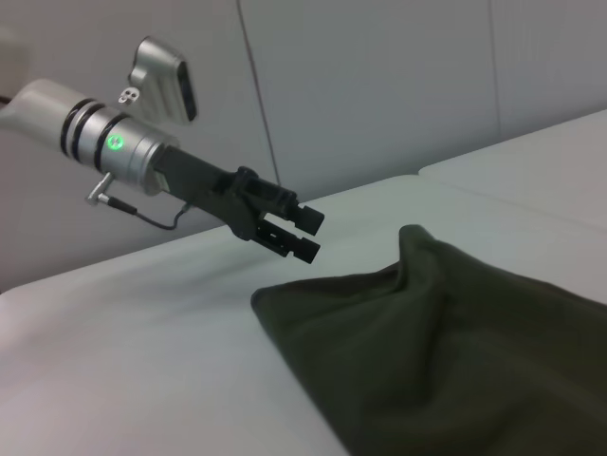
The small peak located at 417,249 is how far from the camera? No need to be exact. 56 cm
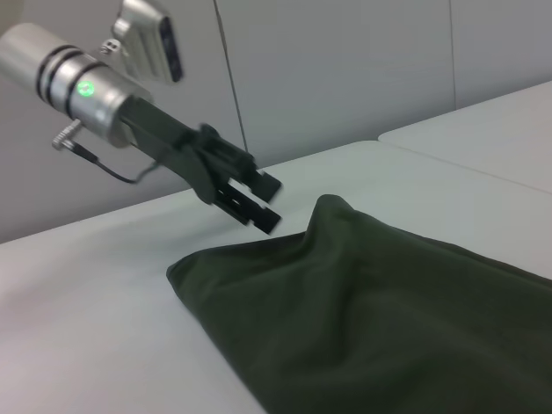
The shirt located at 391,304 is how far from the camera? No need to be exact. 40 cm
